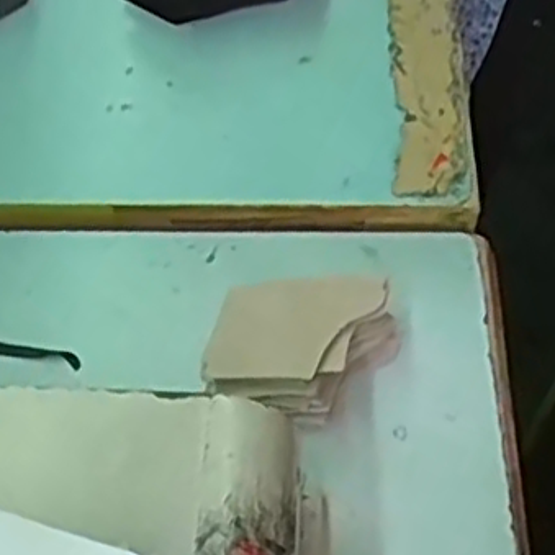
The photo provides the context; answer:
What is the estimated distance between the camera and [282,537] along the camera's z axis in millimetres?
439

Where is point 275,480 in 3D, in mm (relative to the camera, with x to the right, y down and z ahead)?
(-1, 96, 451)

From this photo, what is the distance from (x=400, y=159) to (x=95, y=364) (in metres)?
0.276

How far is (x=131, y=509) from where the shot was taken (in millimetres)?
427

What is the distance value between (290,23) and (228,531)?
52.3cm

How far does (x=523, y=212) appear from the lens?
1771 mm

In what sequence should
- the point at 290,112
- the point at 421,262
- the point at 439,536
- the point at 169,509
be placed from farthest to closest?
the point at 290,112, the point at 421,262, the point at 439,536, the point at 169,509

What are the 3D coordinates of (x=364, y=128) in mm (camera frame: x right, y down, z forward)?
(65, -112, 758)

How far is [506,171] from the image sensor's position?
179.7cm

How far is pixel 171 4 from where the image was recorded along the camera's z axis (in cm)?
84.7

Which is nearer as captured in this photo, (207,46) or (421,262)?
(421,262)

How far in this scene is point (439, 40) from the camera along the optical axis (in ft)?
2.706

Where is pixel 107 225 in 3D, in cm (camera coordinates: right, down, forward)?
(-12.9, -4.0, 72.5)

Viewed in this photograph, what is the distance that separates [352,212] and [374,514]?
235mm

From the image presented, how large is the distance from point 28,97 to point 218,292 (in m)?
0.266

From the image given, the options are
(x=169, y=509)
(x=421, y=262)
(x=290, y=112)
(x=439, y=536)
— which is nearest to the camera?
(x=169, y=509)

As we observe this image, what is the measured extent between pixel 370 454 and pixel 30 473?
9.52 inches

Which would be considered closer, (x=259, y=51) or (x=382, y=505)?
(x=382, y=505)

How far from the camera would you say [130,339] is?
67.1 cm

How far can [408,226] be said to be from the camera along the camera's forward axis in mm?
725

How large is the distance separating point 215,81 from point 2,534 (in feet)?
1.629

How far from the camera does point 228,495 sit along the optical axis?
17.14 inches
